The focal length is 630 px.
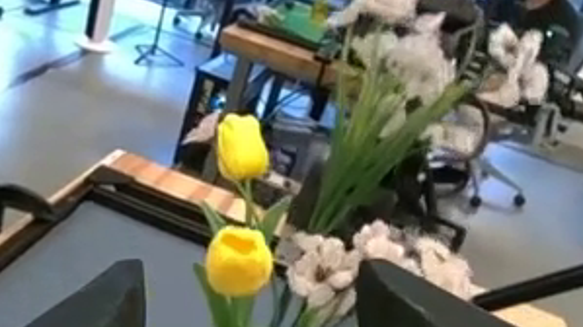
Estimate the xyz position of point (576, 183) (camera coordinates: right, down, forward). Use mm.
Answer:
(1915, 145, 4650)

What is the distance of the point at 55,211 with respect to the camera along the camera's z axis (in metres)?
0.793

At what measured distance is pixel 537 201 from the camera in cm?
407.1

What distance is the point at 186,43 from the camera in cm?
454.6

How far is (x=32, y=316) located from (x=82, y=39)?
362.3cm

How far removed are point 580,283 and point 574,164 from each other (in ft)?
14.892

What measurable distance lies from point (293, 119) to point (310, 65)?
1117 millimetres

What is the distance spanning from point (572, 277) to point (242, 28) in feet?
5.097

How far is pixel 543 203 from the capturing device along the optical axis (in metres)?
4.109

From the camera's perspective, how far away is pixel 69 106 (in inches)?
119.79

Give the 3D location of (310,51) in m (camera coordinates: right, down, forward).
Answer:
(0.056, -0.375, 2.166)

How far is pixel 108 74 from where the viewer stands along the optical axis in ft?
11.641

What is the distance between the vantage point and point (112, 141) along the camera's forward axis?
2850 millimetres

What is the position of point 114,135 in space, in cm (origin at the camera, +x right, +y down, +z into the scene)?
(-84.4, -13.5, 291.2)

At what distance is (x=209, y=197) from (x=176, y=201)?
6.6 cm

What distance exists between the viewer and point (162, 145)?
297.5 cm

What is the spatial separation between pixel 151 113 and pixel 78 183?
2.447m

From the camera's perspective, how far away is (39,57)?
346.0cm
